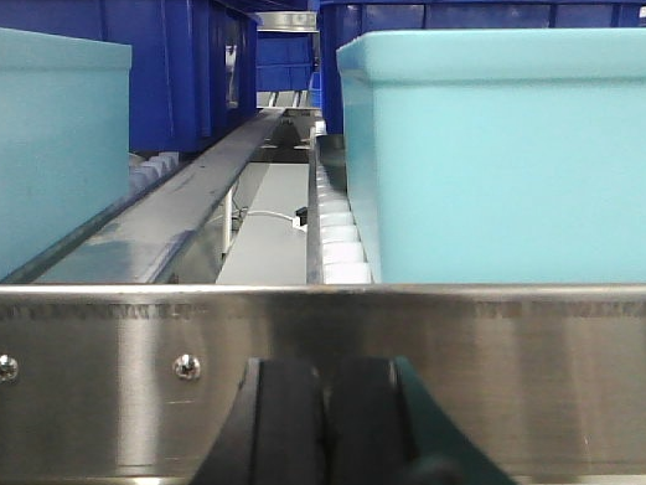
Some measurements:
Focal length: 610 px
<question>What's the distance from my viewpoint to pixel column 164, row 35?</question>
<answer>~24.0 in.</answer>
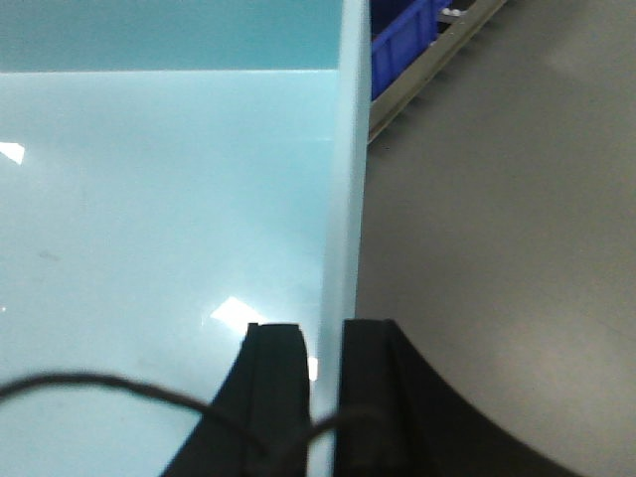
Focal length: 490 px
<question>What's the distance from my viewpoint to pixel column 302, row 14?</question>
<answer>~7.9 in.</answer>
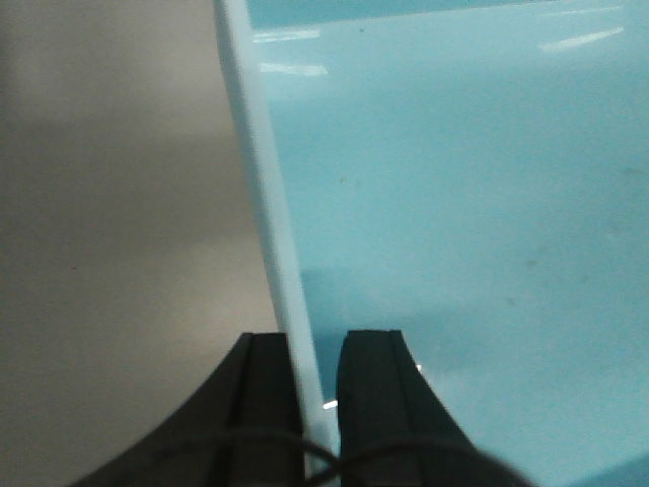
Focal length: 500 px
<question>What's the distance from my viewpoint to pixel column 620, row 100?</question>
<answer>~8.6 in.</answer>
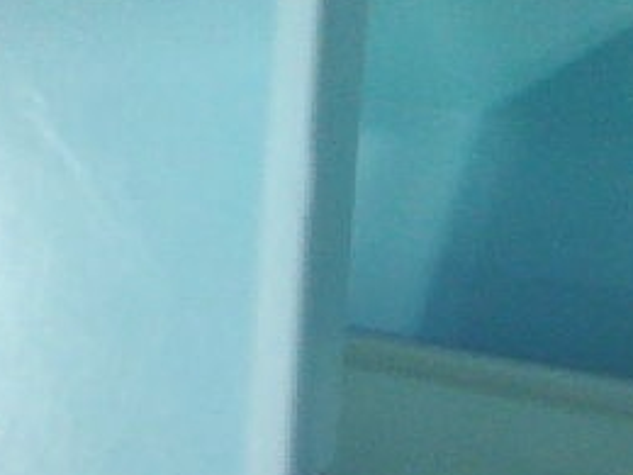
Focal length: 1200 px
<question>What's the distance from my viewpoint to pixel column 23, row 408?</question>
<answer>~7.8 in.</answer>
